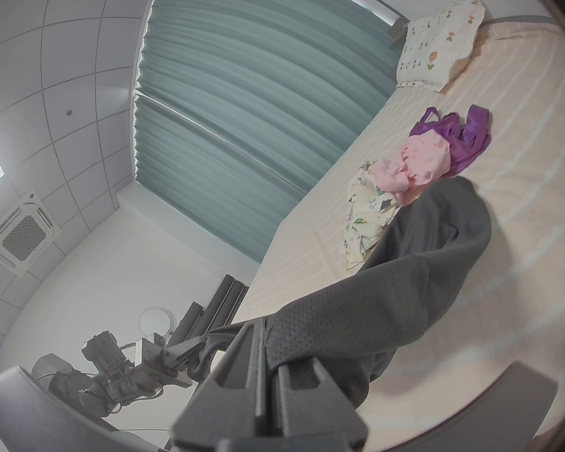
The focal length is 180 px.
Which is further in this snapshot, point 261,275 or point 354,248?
point 261,275

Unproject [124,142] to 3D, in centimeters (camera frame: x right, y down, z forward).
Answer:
(-230.4, -126.2, 190.3)

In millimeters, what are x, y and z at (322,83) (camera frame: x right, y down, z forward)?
(355, -1156, 1233)

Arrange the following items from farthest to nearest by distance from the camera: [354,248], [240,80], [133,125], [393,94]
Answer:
[133,125] → [240,80] → [393,94] → [354,248]

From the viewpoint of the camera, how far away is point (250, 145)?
176.6cm

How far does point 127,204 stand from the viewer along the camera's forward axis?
239.2 cm

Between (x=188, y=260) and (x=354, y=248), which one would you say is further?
(x=188, y=260)

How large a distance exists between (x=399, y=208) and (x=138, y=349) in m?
0.540

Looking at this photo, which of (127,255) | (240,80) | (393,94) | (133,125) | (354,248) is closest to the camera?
(354,248)

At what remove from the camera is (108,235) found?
2198mm

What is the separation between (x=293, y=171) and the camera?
6.042 ft

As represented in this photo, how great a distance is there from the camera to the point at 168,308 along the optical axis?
2.218m

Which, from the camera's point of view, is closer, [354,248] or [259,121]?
[354,248]

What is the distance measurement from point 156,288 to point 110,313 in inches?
31.83

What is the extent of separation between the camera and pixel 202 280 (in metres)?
2.701

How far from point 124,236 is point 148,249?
1.655ft

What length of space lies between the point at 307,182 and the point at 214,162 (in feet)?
3.723

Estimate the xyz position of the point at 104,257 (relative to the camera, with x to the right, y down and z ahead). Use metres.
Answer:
(-2.787, 0.506, 1.997)

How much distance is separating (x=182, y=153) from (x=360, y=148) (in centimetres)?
210.3

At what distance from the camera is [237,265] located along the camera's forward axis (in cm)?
287.2

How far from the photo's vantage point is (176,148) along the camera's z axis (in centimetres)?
198.8

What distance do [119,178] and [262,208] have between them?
2484mm

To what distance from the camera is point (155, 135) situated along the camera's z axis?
1911 millimetres
